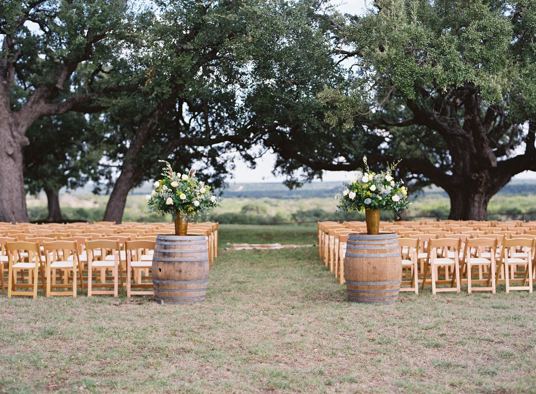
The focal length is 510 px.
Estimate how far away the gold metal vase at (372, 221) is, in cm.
755.9
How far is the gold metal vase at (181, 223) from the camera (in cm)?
779.3
